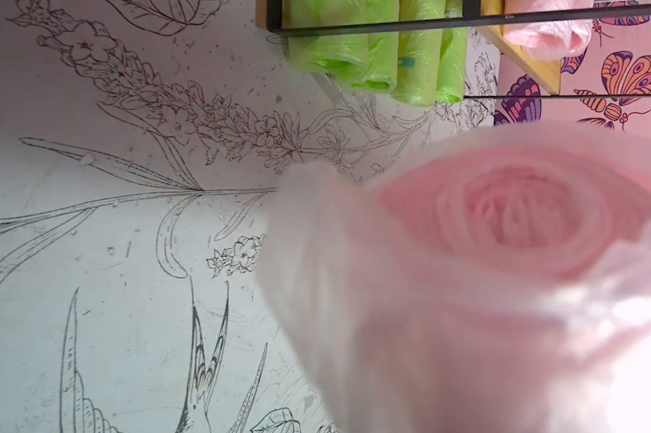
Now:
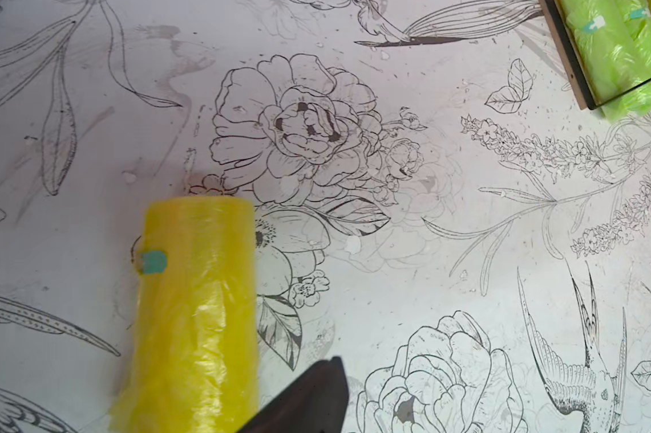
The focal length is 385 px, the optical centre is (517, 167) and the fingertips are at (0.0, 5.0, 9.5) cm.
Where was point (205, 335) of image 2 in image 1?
out of view
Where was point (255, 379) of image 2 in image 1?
out of view
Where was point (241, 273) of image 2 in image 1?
out of view
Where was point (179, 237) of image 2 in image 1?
out of view
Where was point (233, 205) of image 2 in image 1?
out of view
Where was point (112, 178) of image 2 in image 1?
out of view
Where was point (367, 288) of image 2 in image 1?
out of view
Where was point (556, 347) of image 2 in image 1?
[122, 418]
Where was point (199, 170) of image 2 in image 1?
out of view
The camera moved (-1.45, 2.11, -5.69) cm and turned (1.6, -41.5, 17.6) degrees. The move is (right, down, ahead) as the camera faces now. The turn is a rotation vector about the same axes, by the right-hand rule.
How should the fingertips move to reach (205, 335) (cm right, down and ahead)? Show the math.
Match in image 1: out of view, so can't triangulate
Estimated depth ≈ 18.7 cm
Right of the camera ≈ -15.2 cm
Down from the camera ≈ 7.7 cm
Offset = (right, down, depth) - fingertips = (-15.2, 7.7, 18.7) - (0.0, 5.0, 9.5) = (-15.2, 2.7, 9.2) cm
Would the fingertips close on that exact spot? no
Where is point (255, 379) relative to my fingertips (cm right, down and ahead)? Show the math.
Match in image 1: out of view, so can't triangulate
Estimated depth ≈ 20.6 cm
Right of the camera ≈ -14.1 cm
Down from the camera ≈ 10.7 cm
Offset = (right, down, depth) - fingertips = (-14.1, 10.7, 20.6) - (0.0, 5.0, 9.5) = (-14.1, 5.7, 11.1) cm
Would the fingertips close on that exact spot? no
